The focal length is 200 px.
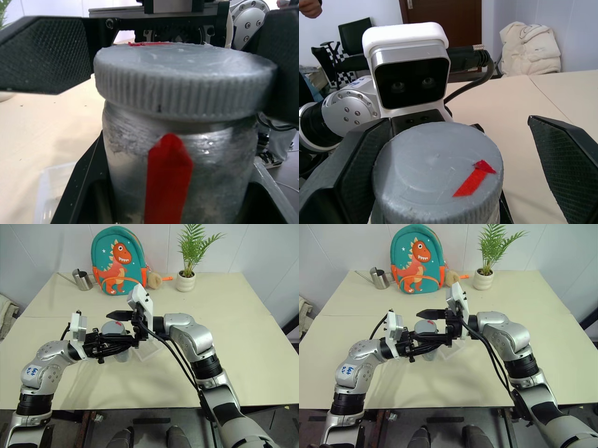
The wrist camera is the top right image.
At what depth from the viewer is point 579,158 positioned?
0.217ft

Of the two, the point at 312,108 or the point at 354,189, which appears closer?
the point at 354,189

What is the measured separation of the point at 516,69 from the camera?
109.0cm

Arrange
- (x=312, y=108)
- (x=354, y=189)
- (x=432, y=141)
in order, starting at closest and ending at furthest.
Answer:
(x=354, y=189) → (x=432, y=141) → (x=312, y=108)

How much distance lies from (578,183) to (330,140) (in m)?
0.254

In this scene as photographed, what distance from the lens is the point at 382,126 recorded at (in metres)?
0.082

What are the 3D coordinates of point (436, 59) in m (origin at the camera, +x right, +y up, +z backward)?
(-0.007, 0.029, -0.110)

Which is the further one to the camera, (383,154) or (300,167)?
(300,167)

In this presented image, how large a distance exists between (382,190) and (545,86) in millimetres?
579

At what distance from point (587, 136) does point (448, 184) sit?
0.174ft

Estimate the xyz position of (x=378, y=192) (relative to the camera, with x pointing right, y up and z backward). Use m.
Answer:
(-0.023, -0.027, -0.067)

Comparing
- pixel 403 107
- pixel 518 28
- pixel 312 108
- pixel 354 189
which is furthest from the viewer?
pixel 518 28

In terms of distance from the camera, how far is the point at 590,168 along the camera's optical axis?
62mm

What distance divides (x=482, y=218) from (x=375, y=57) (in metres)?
0.089

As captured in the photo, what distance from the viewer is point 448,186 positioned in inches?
2.60

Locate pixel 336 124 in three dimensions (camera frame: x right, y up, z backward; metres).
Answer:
(-0.122, -0.013, -0.217)

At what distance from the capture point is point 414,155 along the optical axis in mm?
79

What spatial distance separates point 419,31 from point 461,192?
0.088 meters

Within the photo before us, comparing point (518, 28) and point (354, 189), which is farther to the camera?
point (518, 28)

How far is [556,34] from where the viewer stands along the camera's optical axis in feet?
3.383

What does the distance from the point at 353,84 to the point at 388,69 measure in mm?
135

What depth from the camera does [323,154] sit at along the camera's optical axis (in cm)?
27.4

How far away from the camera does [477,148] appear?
8.0 cm
